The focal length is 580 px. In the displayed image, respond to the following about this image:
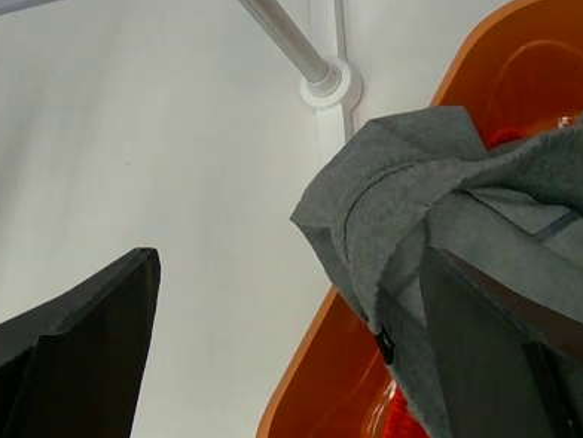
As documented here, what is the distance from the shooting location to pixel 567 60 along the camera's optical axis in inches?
15.62

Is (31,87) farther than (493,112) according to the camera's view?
Yes

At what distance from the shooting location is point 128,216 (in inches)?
25.69

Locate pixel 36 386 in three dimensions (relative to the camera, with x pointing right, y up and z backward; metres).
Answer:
(-0.035, -0.023, -0.082)

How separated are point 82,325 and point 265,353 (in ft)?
1.477

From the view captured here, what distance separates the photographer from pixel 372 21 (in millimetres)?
598

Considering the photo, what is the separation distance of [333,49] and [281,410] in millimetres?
370

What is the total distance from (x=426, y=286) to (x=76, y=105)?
693 mm

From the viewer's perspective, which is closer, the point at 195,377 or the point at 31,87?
the point at 195,377

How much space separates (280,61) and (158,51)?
0.178 m

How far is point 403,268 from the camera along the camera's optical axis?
32.6cm

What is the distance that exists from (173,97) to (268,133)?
0.145 m

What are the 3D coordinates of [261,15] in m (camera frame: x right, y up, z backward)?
(-0.024, 0.163, -0.458)

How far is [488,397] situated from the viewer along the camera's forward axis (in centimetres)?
10.2

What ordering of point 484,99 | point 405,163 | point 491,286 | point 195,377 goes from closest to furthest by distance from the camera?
point 491,286 < point 405,163 < point 484,99 < point 195,377

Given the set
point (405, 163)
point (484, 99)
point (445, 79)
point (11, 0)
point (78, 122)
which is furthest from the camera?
point (11, 0)

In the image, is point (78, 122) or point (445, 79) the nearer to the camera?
point (445, 79)

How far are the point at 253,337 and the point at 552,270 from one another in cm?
30.1

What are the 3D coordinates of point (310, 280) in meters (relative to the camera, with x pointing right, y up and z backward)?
(0.017, -0.056, -0.540)

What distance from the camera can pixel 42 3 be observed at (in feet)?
2.779

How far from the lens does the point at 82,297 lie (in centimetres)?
10.9

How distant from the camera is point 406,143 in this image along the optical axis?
0.325 m

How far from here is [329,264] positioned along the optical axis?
0.354 meters
